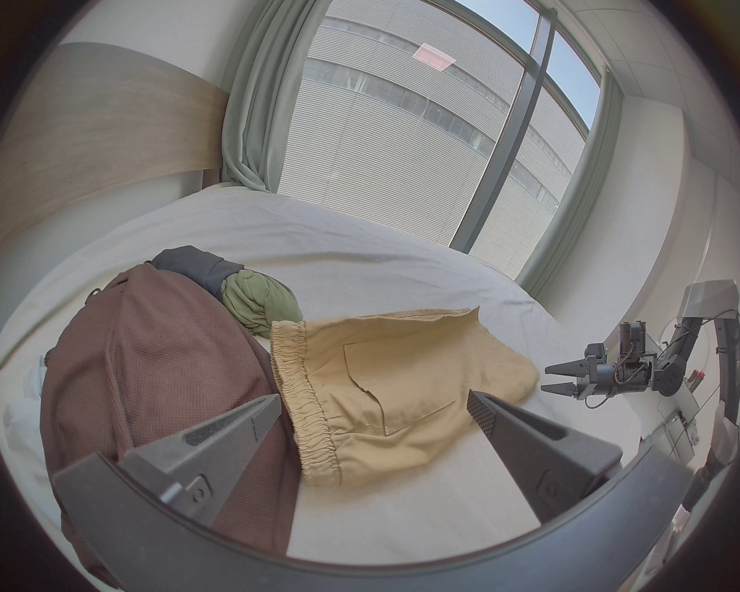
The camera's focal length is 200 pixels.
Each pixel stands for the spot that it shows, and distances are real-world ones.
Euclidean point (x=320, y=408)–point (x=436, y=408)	0.134 m
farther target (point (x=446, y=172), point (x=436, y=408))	Point (x=446, y=172)
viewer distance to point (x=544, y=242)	1.313 m
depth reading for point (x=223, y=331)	0.188 m
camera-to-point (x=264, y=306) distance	0.248 m
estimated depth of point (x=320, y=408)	0.160 m
